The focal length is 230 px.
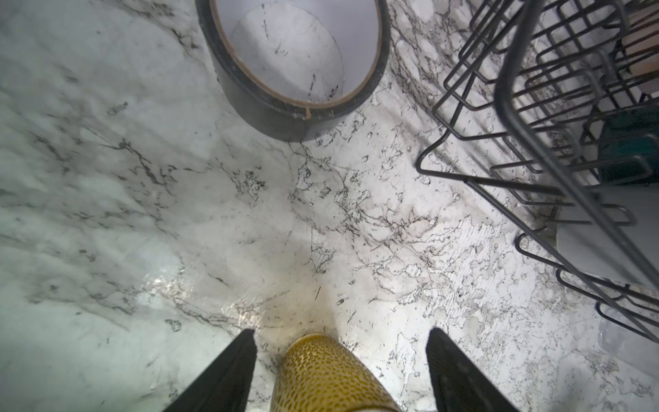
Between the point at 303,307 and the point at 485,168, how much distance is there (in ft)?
0.656

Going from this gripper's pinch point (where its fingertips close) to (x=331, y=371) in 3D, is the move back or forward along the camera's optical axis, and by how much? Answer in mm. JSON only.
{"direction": "forward", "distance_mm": 22}

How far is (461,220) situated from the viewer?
0.211m

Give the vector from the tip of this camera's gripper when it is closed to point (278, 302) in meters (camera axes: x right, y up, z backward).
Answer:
(-0.040, -0.010, -0.065)

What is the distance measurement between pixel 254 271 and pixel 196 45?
133 millimetres

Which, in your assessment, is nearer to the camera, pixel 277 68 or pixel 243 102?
pixel 243 102

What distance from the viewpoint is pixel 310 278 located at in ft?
0.546

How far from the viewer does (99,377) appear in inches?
5.07

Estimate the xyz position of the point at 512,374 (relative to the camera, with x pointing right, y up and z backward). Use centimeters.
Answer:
(19.2, -16.8, -25.0)

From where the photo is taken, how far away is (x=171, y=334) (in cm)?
13.9

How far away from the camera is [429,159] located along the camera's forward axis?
0.196 metres

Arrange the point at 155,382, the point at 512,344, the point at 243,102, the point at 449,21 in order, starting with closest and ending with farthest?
the point at 243,102
the point at 155,382
the point at 449,21
the point at 512,344

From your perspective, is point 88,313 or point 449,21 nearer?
point 88,313

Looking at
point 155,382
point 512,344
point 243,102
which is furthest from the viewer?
point 512,344

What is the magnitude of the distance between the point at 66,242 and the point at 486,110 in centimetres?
31.4

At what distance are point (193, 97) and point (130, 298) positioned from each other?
11.5 centimetres

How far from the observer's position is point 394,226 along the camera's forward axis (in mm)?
188

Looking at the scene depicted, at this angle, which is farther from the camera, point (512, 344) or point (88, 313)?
point (512, 344)

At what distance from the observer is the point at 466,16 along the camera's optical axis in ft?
0.654

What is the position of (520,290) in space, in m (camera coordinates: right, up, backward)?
(0.196, -0.080, -0.246)

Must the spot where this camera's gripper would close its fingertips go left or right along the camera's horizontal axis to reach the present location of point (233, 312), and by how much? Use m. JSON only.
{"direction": "left", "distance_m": 0.068}

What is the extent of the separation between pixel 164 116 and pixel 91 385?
0.481 feet

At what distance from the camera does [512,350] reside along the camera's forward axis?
248mm

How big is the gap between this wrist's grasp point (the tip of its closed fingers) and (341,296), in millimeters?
81

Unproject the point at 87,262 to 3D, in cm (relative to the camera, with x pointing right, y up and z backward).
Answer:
(-13.5, -2.7, -12.4)

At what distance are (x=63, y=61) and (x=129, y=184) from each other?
62mm

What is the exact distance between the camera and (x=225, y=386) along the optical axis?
0.070m
